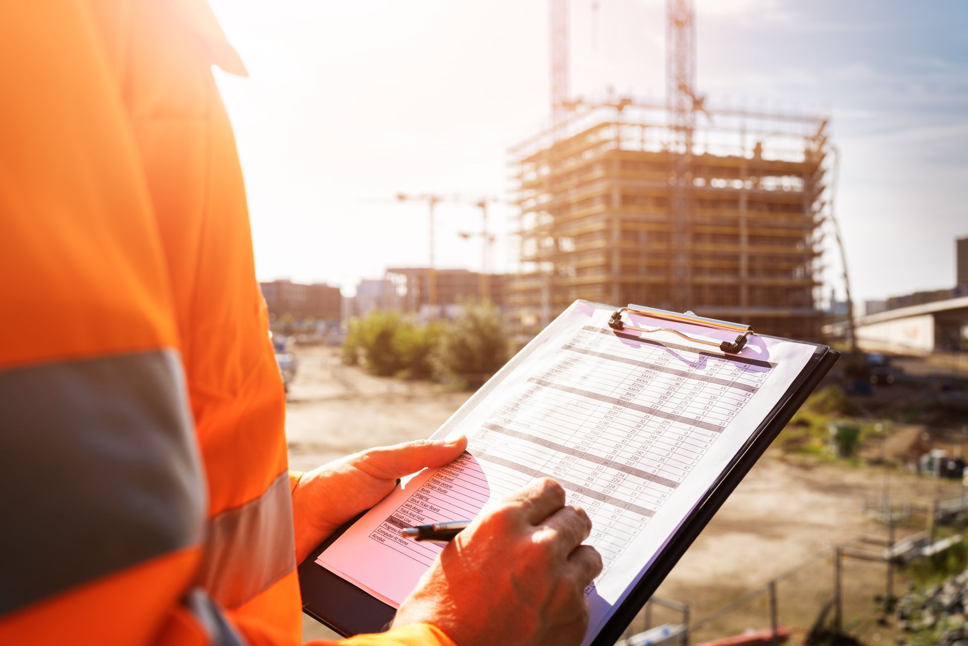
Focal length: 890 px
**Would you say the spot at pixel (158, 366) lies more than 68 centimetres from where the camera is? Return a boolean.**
False

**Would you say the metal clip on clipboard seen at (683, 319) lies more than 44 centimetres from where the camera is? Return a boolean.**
True

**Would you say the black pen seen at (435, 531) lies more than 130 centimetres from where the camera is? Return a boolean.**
False

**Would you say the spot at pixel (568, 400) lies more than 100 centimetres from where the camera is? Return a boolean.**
False

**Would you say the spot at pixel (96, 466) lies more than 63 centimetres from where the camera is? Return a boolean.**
False

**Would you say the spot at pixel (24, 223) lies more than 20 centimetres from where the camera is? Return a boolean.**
True

